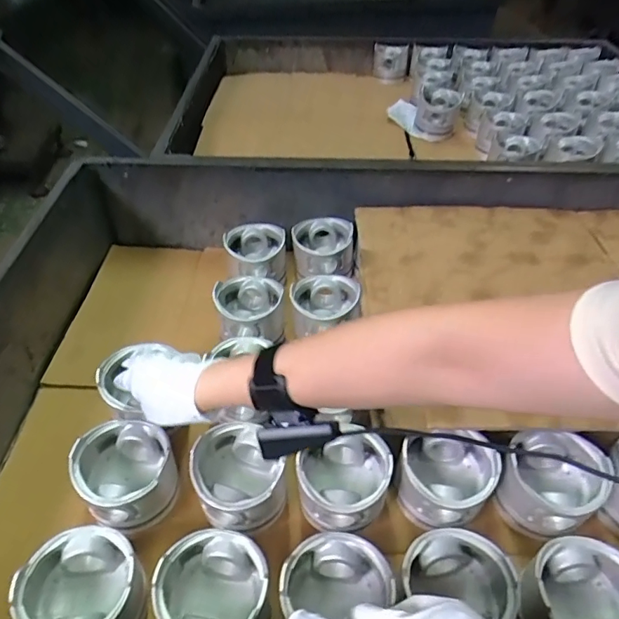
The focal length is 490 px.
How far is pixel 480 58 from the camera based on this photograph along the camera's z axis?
115.7 cm

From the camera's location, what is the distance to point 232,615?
481 mm

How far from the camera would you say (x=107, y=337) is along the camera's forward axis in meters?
0.898

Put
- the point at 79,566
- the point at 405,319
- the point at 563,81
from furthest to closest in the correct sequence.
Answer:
the point at 563,81
the point at 79,566
the point at 405,319

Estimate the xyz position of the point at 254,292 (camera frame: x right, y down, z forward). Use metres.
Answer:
(-0.088, -0.028, 0.782)

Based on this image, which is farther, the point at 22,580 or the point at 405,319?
the point at 22,580

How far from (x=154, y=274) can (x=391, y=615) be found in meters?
0.740

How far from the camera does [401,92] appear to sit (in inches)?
50.70

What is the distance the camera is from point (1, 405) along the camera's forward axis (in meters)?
0.598

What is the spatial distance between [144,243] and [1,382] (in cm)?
41.5

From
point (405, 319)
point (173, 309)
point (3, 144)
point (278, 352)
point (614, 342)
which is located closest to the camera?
point (614, 342)

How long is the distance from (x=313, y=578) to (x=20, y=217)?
2.002 m

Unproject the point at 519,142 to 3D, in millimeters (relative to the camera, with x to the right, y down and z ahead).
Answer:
(399, -317, 926)

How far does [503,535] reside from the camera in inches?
22.42

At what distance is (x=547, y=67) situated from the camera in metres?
1.092

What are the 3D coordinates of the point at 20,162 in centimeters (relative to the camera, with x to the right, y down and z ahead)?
(-128.1, -65.2, 216.2)

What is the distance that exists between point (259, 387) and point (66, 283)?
1.774ft

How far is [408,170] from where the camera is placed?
0.833 metres

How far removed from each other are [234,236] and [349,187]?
0.218 metres

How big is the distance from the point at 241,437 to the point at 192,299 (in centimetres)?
41.1

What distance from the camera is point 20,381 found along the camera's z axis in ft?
2.117

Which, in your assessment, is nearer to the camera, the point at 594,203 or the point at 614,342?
the point at 614,342

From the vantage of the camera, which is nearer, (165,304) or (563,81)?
(165,304)
